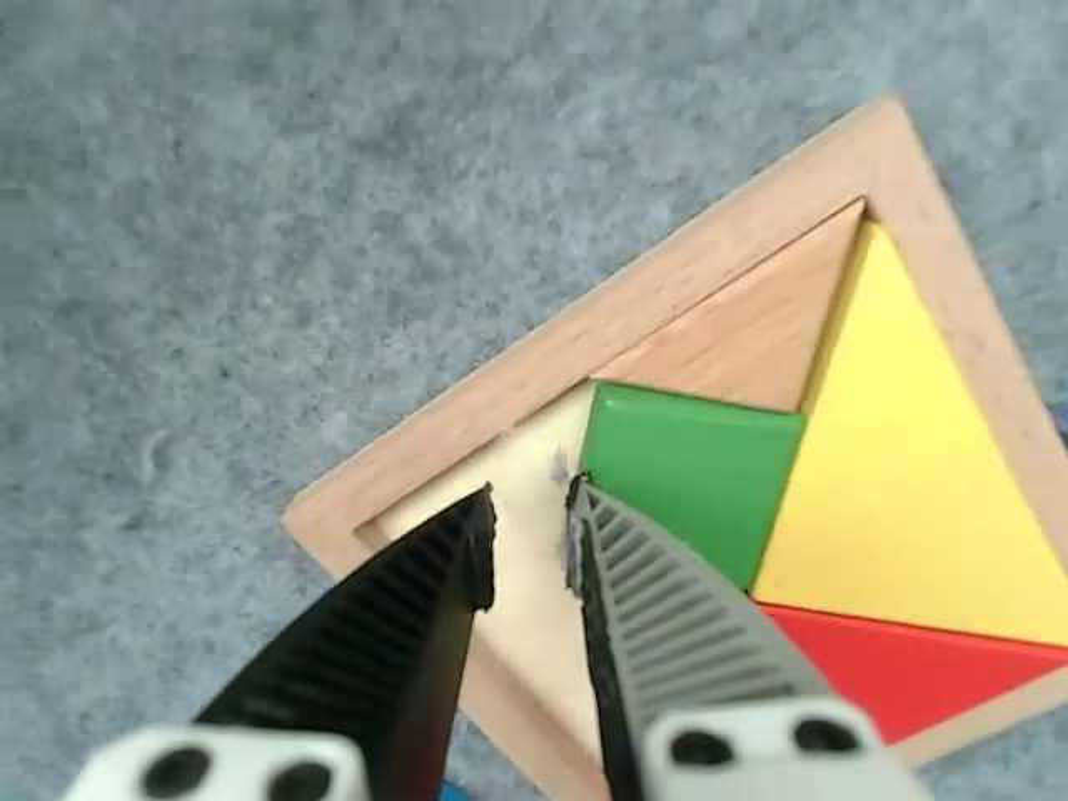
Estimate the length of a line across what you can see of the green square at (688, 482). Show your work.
Real span ≈ 3.4 cm
Opposite edges: (581, 459), (779, 502)
Span in the image = √((779 − 581)² + (502 − 459)²) = 203 px
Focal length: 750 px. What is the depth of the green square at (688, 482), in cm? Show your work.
Distance = focal length × real span ÷ span in the image = 750 × 3.4 ÷ 203 = 12.6 cm
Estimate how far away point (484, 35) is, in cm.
11.1
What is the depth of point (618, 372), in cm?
12.4
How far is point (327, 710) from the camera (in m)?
0.083
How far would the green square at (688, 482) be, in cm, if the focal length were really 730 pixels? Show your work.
Distance = focal length × real span ÷ span in the image = 730 × 3.4 ÷ 203 = 12.2 cm
